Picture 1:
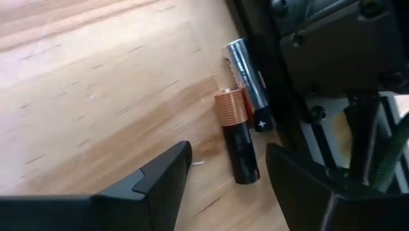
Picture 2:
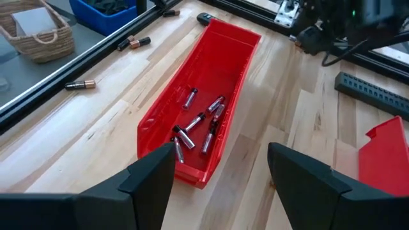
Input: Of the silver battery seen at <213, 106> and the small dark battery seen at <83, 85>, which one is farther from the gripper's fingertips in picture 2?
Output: small dark battery
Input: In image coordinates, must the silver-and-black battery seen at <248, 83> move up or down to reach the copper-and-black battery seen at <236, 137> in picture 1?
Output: down
